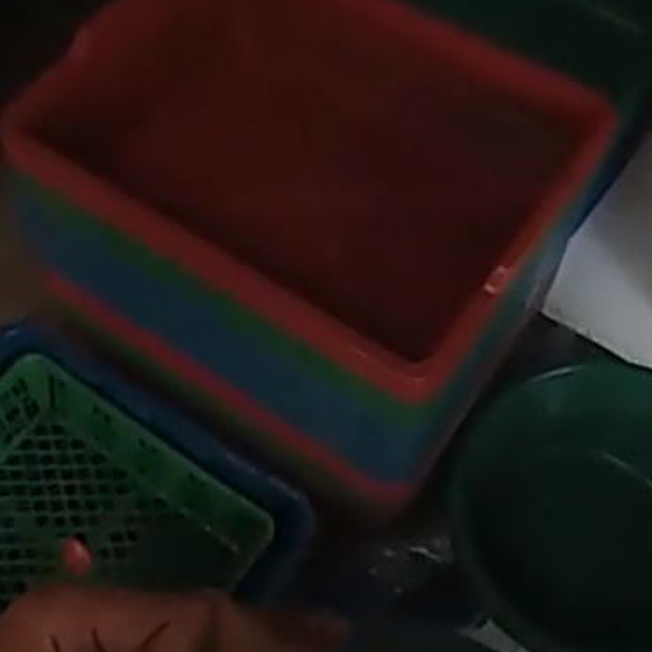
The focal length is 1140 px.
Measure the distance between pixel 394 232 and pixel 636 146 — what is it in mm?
333

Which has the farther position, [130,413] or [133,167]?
[130,413]

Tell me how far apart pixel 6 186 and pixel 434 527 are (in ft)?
2.975

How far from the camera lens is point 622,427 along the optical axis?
3.321 ft

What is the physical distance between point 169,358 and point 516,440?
34.4 cm

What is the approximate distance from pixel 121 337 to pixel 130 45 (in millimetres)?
240

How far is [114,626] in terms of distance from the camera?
342 mm

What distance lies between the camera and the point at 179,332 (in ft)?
3.025

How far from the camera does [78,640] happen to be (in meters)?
0.341

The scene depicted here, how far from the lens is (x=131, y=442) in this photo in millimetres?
1009

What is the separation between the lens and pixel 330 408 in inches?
34.61

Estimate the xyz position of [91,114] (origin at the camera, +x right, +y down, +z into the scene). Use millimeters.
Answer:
(-177, -160, 858)

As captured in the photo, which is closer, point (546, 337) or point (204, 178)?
point (204, 178)

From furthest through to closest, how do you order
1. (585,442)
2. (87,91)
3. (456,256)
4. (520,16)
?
(520,16)
(585,442)
(456,256)
(87,91)

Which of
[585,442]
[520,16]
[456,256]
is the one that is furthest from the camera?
[520,16]

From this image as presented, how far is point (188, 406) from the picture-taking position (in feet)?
3.155

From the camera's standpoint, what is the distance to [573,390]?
101.0 centimetres

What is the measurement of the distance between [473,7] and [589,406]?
450 mm

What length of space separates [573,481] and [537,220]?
35.7 cm

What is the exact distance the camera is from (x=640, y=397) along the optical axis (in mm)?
987

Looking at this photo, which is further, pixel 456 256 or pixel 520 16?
pixel 520 16

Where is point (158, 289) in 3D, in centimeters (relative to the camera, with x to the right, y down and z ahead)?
(-13.7, -3.0, 93.6)

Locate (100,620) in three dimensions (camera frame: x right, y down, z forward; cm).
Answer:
(-6.7, 8.7, 34.2)
